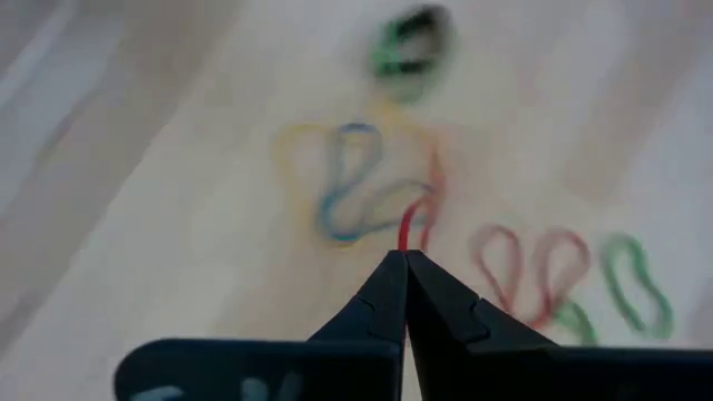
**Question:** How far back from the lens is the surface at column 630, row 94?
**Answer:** 25.6 centimeters

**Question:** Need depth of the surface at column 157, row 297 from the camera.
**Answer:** 22.6 centimeters

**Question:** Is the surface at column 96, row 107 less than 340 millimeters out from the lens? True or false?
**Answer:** true

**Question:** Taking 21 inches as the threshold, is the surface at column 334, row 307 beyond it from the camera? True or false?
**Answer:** false

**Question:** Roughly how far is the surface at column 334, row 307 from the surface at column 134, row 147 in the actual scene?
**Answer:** 16.3 centimeters

